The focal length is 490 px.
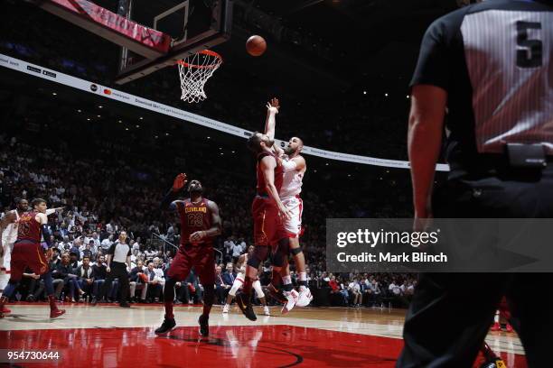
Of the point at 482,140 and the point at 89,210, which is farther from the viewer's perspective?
the point at 89,210

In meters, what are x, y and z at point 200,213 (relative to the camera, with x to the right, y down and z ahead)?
(-0.94, 0.36, 5.99)

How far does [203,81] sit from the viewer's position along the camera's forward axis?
505 inches

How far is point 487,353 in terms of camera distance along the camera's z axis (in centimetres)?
397

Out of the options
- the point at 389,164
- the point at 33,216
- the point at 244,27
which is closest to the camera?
the point at 33,216

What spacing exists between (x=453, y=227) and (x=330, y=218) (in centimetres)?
2647

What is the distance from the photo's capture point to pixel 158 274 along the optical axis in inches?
545

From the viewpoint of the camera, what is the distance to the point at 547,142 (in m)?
1.50

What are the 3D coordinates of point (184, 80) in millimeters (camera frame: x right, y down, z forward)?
(-2387, -2692, 12648)

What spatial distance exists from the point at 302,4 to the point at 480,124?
21.5 m

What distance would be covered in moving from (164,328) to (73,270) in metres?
7.94

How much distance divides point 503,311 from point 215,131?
19.6 m

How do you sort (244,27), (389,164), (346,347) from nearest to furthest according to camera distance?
(346,347), (244,27), (389,164)

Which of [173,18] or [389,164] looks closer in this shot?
[173,18]

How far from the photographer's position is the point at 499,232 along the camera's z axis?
4.74 ft

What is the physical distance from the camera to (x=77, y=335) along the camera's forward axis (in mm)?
5410

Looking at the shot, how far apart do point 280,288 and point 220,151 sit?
20544 mm

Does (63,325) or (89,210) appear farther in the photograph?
(89,210)

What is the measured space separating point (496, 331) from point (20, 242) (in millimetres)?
8252

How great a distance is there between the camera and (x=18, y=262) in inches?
309

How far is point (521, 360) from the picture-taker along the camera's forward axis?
4.88m

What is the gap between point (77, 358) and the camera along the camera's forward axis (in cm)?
391

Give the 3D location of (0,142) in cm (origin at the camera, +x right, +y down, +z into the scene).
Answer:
(-978, -149, 1722)
